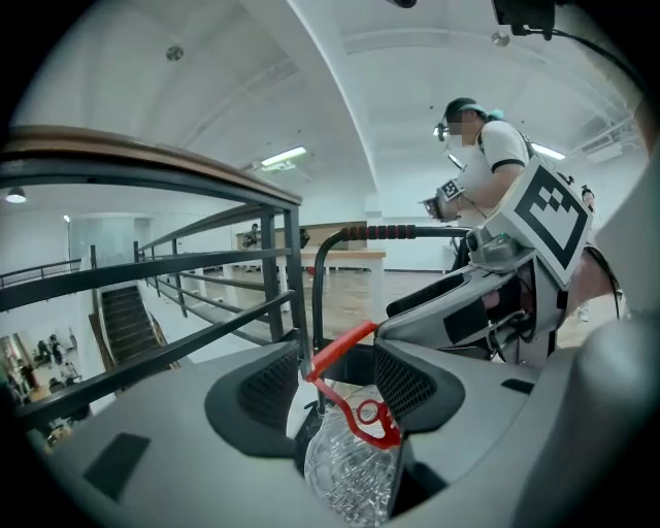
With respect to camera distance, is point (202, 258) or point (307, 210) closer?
point (202, 258)

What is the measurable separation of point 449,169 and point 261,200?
4567mm

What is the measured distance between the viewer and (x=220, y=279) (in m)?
0.873

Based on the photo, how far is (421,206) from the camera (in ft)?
11.384

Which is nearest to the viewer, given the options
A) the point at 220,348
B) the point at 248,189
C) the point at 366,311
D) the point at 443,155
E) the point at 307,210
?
the point at 248,189

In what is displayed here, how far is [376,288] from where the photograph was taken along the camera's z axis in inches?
29.10

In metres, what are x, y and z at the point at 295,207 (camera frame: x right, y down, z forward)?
(-0.163, -0.236, 0.620)

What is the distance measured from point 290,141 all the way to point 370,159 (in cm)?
205.7

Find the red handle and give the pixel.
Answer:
(343, 347)

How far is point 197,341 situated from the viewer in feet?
0.845

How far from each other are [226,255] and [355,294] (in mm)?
2175

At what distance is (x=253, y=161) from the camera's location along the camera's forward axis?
3721 millimetres

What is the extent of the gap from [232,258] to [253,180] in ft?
0.752

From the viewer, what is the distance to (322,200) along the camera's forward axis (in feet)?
14.300

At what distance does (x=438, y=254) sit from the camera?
3.546m

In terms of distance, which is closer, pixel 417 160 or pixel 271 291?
pixel 271 291

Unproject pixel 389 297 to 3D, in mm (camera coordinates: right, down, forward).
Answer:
(793, 485, 2170)

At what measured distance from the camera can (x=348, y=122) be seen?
4.362ft
